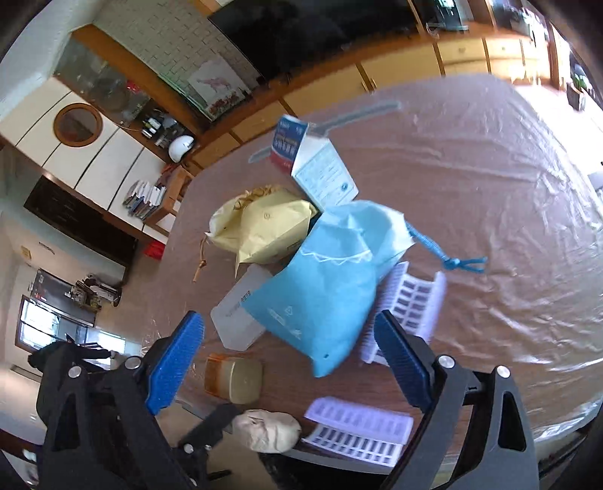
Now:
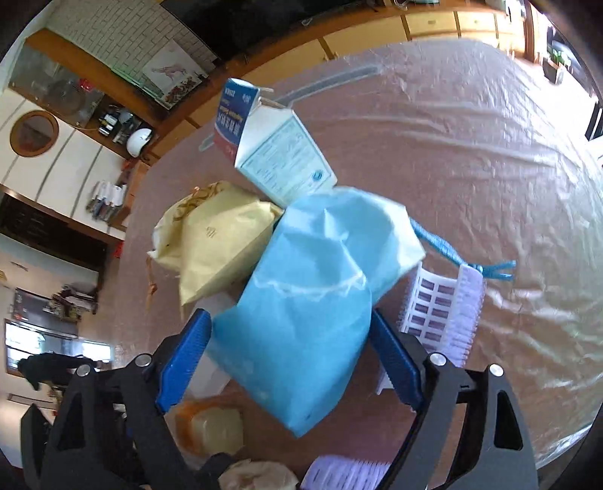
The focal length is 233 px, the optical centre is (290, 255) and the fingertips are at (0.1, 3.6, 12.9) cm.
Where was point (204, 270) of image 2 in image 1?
[259, 241]
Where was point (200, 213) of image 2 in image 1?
[257, 205]
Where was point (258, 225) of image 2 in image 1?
[300, 216]
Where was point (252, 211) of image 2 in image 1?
[297, 205]
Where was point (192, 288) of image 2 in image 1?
[249, 252]
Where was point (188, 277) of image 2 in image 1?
[246, 244]
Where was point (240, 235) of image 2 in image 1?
[287, 221]
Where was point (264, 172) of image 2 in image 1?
[309, 181]
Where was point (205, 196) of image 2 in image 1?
[261, 194]
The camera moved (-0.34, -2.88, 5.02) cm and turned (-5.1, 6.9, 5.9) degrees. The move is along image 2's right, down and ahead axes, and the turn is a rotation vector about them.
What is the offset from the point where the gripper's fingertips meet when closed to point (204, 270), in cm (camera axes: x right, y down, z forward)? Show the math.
In image 1: (259, 241)
Lens distortion: small
With the camera's turn undone = (259, 241) rotated by (5.1, -6.9, -5.9) degrees = (227, 224)
Parallax in y = 224 - 270 = -46 px
Pixels from centre = 224 - 255 = -31 px
Depth = (focal length * move down - pixels from centre * move ahead) / parallax = (233 * (-2.88) - (-31) * 5.02) / (-46) = (-671.04 - (-155.62)) / (-46) = -515.42 / (-46) = 11.2 cm
Right of the camera ~ -4.3 cm
Down from the camera ~ 0.8 cm
From the fingertips = (right, down, depth) - fingertips = (-4.3, 0.8, 11.2) - (0.1, 3.6, 12.9) = (-4.4, -2.8, -1.7) cm
Is that point where the fingertips would close? no
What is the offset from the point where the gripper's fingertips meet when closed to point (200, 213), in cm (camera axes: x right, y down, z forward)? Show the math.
In image 1: (257, 205)
Lens distortion: small
With the camera's turn undone = (257, 205) rotated by (5.1, -6.9, -5.9) degrees = (220, 187)
Parallax in y = 187 - 213 = -26 px
Pixels from centre = 187 - 255 = -68 px
Depth = (focal length * move down - pixels from centre * move ahead) / parallax = (233 * (-2.88) - (-68) * 5.02) / (-26) = (-671.04 - (-341.36)) / (-26) = -329.68 / (-26) = 12.7 cm
Right of the camera ~ -5.2 cm
Down from the camera ~ -2.5 cm
From the fingertips = (right, down, depth) - fingertips = (-5.2, -2.5, 12.7) - (0.1, 3.6, 12.9) = (-5.3, -6.1, -0.2) cm
Is that point where the fingertips would close? no
